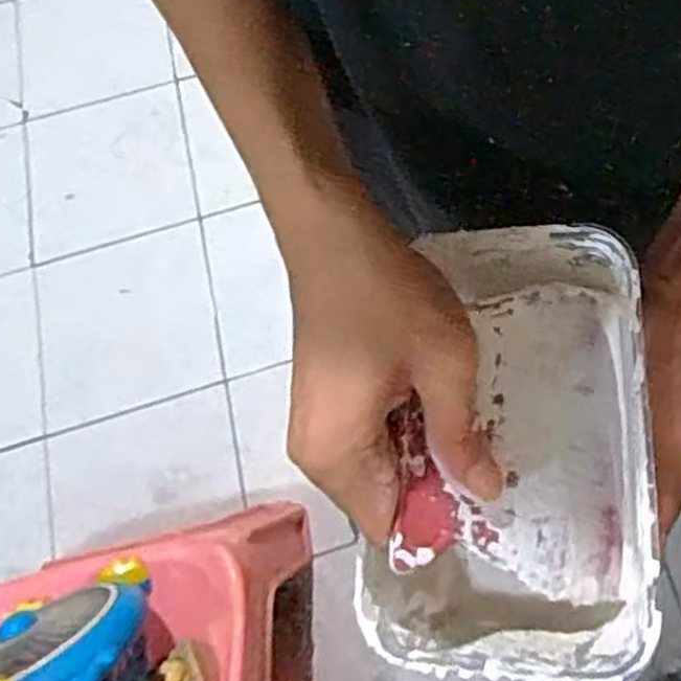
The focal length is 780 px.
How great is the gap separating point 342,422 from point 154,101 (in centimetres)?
132.3

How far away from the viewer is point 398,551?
0.991ft

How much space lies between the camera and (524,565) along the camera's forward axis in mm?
318

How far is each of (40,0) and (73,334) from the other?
0.698m

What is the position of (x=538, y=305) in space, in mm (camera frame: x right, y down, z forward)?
(89, -16, 344)

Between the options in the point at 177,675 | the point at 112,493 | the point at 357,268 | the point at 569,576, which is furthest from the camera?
the point at 112,493

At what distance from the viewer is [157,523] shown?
1.348m

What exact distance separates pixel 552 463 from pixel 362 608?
9.0 centimetres

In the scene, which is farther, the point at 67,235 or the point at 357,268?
the point at 67,235

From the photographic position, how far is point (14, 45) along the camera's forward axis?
1.571 meters

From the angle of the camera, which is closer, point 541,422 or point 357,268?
point 357,268

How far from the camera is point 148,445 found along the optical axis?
137.5cm

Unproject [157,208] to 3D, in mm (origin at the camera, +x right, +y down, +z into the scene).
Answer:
(-311, -245, 1448)

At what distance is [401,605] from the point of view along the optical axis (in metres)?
0.356

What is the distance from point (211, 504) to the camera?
1325 mm

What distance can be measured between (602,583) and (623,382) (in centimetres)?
8.0

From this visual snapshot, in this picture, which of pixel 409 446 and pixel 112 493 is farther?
pixel 112 493

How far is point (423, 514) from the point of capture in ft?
1.013

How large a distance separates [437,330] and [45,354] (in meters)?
1.260

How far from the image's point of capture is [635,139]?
378 mm

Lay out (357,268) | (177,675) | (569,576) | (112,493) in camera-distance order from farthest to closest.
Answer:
(112,493) > (177,675) > (569,576) > (357,268)

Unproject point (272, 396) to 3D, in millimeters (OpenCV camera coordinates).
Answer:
(-95, 74, 1364)

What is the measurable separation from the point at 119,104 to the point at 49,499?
0.665 meters
